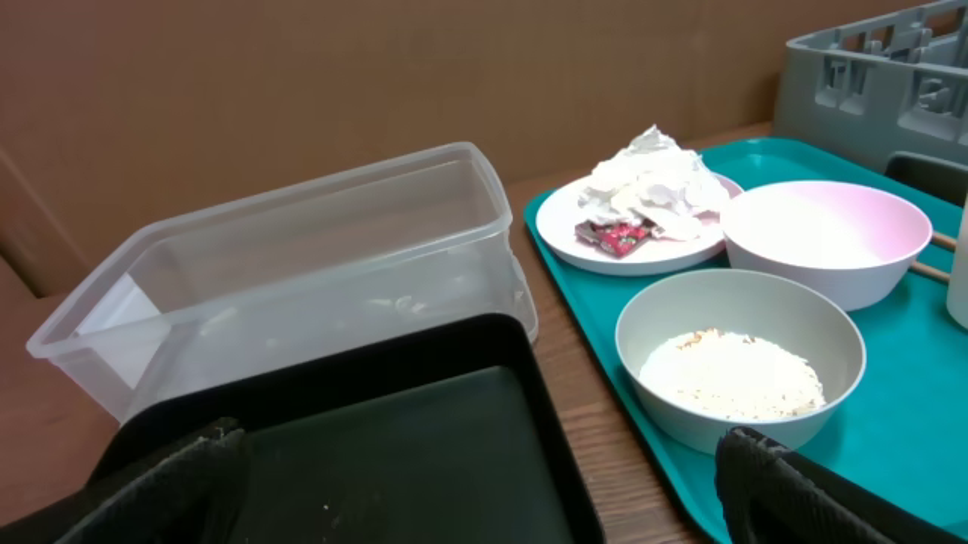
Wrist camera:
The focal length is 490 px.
In the image, the sideways direction toward the white bowl at (835, 234) for the gripper is right.
Relative to the gripper, the white tissue is on the right.
Moving the white bowl at (835, 234) over to the white plate at (663, 256) requires a horizontal shift in the frame to the left.
